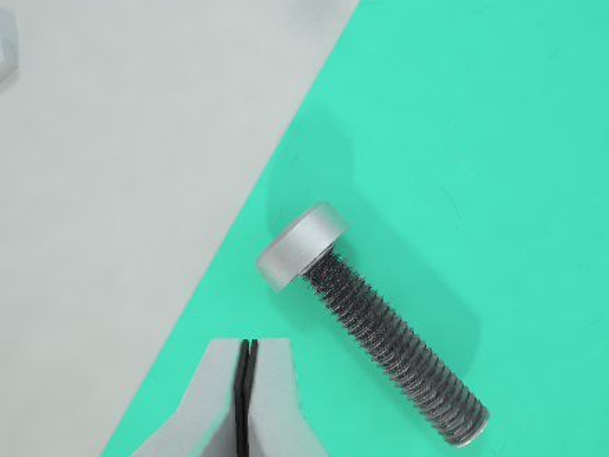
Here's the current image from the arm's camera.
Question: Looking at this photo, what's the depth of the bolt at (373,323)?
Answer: 18.5 cm

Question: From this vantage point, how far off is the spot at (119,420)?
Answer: 22.1 cm

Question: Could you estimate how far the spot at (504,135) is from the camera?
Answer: 20.8 cm

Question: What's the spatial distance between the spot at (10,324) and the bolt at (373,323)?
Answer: 16.1 cm

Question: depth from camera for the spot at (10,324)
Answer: 22.5 cm

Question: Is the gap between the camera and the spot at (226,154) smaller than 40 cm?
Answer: yes

